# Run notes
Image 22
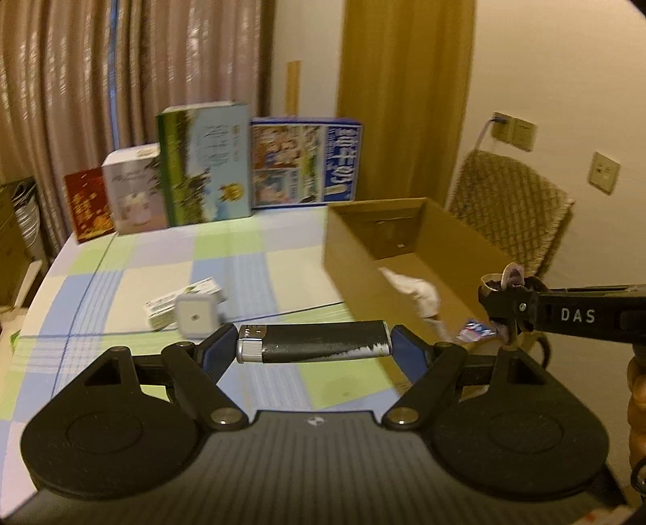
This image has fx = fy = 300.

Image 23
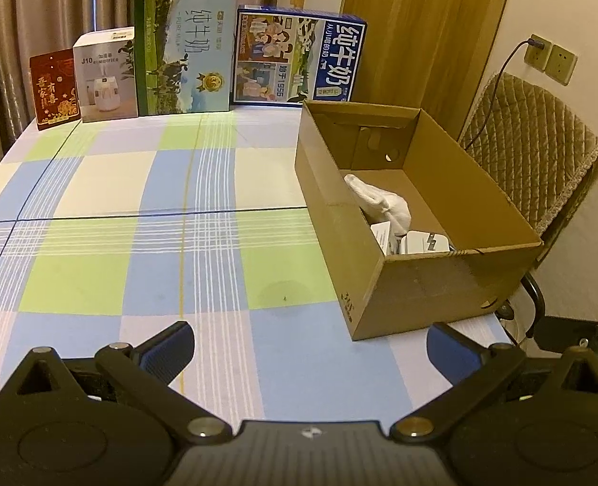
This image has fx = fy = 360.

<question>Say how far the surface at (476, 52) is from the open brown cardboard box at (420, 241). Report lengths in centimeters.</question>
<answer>~81.9 centimetres</answer>
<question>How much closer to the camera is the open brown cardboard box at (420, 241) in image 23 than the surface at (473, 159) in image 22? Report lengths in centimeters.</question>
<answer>44.3 centimetres</answer>
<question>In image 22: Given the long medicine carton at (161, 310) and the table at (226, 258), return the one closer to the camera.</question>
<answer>The long medicine carton</answer>
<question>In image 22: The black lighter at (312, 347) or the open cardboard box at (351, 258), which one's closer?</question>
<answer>The black lighter</answer>
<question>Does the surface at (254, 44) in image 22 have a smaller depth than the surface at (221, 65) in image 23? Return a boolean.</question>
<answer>False</answer>
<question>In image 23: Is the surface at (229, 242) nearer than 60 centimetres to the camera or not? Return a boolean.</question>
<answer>True</answer>
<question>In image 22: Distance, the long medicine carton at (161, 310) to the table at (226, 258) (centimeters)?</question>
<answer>~19.2 centimetres</answer>
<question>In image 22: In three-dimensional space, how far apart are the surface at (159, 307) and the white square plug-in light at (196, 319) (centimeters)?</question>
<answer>~7.0 centimetres</answer>
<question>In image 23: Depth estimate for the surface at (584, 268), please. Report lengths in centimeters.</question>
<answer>~67.0 centimetres</answer>
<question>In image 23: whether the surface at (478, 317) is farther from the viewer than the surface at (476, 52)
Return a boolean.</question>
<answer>False</answer>
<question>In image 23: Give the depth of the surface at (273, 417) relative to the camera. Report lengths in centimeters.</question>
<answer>~30.5 centimetres</answer>
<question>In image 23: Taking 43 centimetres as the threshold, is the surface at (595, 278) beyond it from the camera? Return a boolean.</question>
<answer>True</answer>
